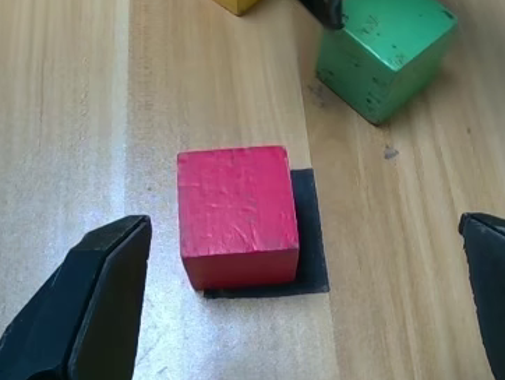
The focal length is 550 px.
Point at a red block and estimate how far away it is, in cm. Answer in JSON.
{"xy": [239, 240], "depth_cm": 17.9}
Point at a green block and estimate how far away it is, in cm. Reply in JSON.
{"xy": [388, 49], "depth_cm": 21.0}
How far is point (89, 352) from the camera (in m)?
0.09
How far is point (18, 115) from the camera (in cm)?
24.3
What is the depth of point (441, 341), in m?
0.20
